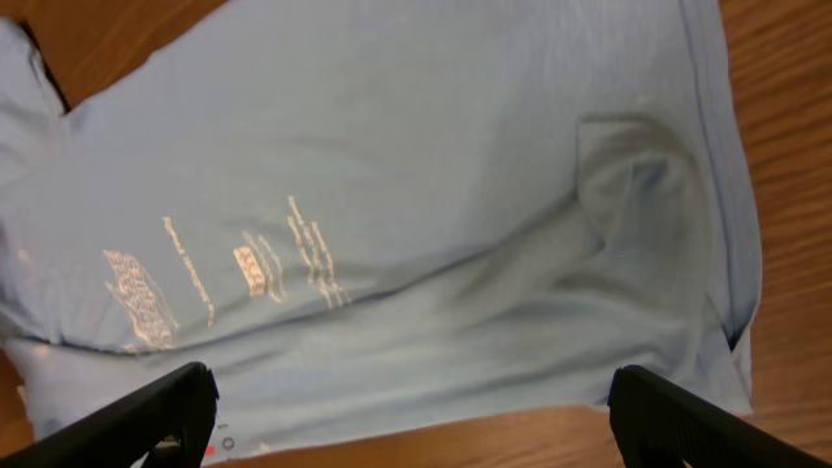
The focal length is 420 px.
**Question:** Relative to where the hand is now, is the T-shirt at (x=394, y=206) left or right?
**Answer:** Left.

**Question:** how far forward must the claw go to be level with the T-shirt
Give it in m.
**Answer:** 0.189 m.

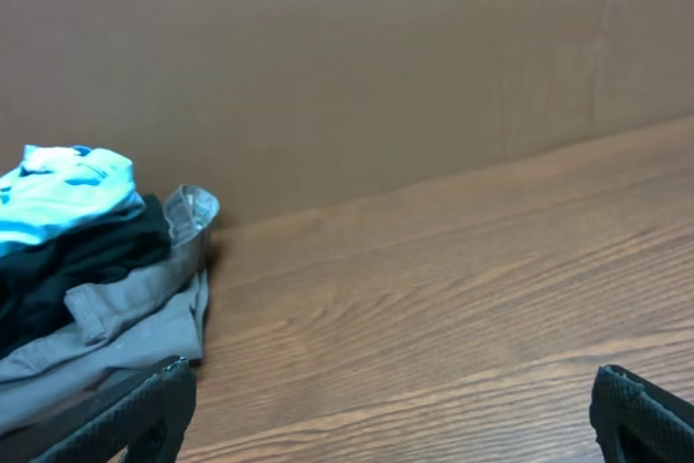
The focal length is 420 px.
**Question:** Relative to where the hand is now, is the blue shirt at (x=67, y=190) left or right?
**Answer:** Left.

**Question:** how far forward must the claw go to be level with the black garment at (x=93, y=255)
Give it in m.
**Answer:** 0.243 m.

